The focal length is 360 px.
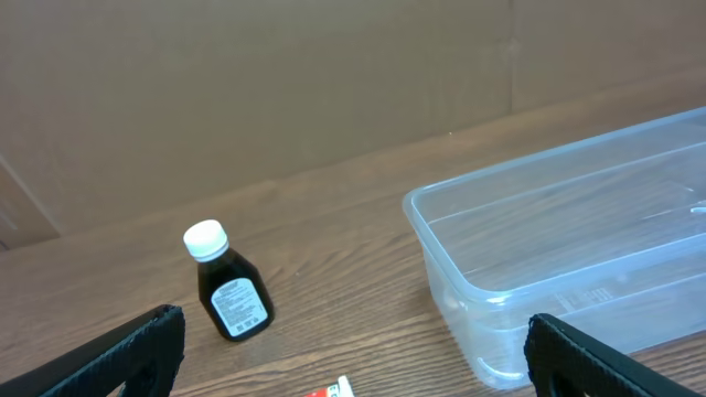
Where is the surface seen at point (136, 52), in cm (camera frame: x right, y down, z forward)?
(-30.1, -20.3, 48.9)

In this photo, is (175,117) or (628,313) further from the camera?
(175,117)

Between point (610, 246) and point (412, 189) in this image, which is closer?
point (610, 246)

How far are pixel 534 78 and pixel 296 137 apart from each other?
42.1 cm

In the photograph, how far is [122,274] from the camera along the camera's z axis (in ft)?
1.50

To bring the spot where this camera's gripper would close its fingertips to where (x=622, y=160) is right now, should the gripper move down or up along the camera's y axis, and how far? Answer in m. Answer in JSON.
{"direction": "up", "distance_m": 0.069}

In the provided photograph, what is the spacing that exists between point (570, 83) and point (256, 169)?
57.1 cm

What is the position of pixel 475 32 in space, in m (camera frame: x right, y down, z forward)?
(0.191, -0.263, 0.560)

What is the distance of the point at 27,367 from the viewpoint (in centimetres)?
35.0

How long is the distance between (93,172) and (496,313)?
2.018 feet

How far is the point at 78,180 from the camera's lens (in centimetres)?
55.8

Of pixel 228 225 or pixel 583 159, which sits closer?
pixel 583 159

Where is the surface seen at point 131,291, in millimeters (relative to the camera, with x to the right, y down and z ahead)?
(-265, 109, 421)

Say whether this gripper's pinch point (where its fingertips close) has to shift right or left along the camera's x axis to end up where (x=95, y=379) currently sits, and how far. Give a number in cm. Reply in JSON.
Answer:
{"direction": "left", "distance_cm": 4.6}

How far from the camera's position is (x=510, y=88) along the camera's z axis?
2.017ft

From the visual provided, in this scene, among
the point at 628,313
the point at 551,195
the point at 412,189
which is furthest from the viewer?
the point at 412,189

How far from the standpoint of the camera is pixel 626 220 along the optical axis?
34.5cm

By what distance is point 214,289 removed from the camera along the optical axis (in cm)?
28.9

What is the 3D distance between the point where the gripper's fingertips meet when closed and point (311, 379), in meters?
0.21

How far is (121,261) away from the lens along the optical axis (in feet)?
1.60

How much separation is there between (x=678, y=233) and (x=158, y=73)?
0.64 m

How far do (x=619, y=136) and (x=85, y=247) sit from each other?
2.288 feet

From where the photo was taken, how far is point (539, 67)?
60.6cm

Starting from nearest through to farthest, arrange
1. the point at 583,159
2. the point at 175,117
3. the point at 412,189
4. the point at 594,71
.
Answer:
1. the point at 583,159
2. the point at 412,189
3. the point at 175,117
4. the point at 594,71

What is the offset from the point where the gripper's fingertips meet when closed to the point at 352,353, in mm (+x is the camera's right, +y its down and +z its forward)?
(-1, 89, 190)

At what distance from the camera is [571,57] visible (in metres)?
0.61

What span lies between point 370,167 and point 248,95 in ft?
0.71
